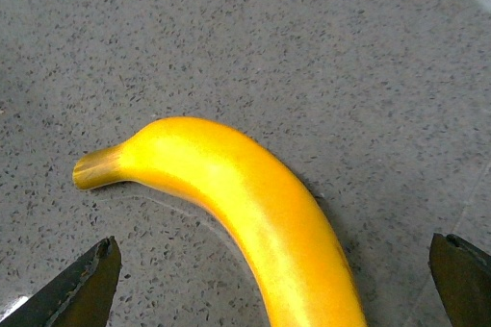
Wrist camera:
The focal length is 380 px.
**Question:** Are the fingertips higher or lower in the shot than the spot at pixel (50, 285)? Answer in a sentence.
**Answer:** The fingertips are higher in the shot.

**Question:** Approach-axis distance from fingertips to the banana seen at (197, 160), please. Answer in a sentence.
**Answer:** The banana seen at (197, 160) lies ahead of the gripper tips, along the gripper axis, by 6.1 cm.

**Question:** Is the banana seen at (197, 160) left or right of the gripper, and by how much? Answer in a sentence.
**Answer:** Centering the tool tip on the banana seen at (197, 160) calls for a sideways translation of 2.2 cm left.

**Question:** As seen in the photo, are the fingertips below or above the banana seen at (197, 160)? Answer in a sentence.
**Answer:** In the photo, the fingertips are below the banana seen at (197, 160).

